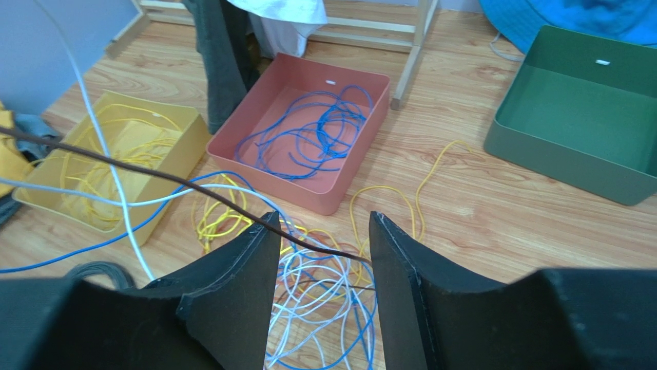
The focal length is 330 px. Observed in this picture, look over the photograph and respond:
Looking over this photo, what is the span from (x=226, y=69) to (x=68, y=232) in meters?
0.325

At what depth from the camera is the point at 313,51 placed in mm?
599

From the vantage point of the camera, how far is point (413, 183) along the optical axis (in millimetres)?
431

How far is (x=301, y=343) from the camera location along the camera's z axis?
13.49 inches

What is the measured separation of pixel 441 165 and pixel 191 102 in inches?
16.77

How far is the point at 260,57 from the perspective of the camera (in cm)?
58.3

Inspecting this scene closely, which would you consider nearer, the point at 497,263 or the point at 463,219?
the point at 497,263

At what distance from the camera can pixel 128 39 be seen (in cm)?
69.0

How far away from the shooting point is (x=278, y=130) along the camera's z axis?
0.508 m

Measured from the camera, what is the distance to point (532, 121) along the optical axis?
455 mm

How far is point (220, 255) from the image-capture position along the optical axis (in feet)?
0.316

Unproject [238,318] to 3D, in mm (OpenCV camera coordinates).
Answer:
(-21, 34, 82)

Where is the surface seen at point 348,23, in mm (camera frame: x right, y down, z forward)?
(41, -273, 560)

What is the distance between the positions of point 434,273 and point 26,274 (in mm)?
565

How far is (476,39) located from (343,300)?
1.593 feet

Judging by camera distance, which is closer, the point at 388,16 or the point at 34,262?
the point at 34,262

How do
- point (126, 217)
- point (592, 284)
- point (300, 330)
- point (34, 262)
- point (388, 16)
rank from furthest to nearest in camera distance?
point (388, 16) → point (34, 262) → point (126, 217) → point (300, 330) → point (592, 284)
